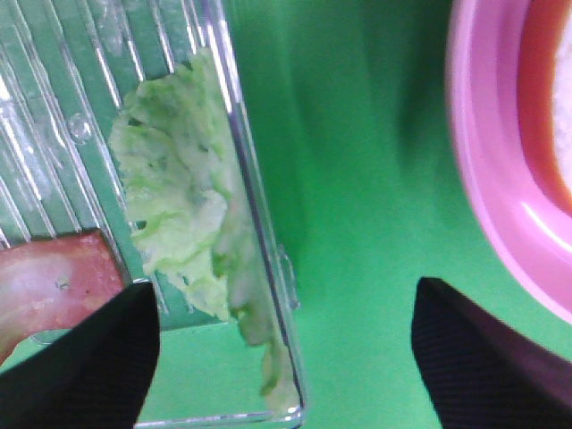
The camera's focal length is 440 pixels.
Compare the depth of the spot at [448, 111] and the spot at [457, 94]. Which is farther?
spot at [448, 111]
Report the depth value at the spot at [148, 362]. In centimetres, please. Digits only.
11.1
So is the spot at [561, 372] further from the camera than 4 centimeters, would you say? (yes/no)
yes
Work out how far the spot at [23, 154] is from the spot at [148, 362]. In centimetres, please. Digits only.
9.7
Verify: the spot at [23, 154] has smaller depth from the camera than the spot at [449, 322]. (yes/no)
no
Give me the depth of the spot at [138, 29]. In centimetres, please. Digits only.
14.2
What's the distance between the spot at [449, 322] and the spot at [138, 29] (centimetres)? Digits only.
12.4
